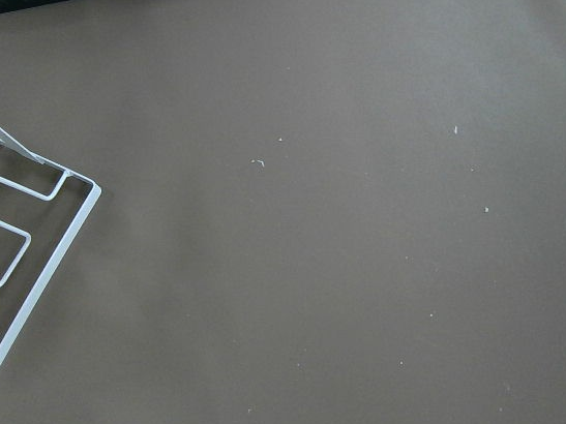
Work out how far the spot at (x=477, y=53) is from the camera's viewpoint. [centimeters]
42.1 cm

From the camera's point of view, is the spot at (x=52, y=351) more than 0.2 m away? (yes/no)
yes

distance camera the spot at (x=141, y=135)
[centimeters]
39.1 cm

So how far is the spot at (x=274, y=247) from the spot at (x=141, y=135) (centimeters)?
14.3 cm

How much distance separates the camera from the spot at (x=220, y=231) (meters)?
0.370 m

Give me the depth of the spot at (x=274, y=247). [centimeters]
36.7 cm

